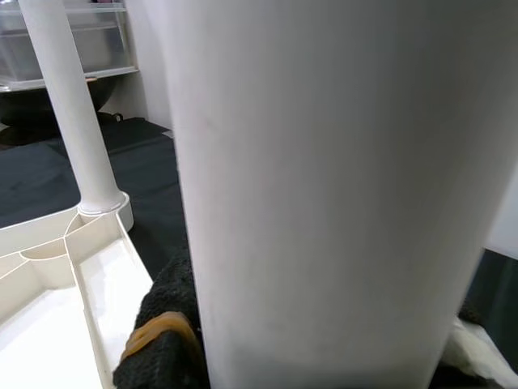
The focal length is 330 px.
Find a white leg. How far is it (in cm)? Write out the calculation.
Position in the image: (45, 16)
Edges: (53, 109), (89, 98)
Span in the image = sqrt((89 - 53)**2 + (109 - 98)**2) = 38 px
Real span ~ 3.5 cm
Distance = focal length * real span / span in the image = 330 * 3.5 / 38 = 30.4 cm
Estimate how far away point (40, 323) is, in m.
0.255
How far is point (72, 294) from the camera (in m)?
0.283
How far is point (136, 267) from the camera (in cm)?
29.8
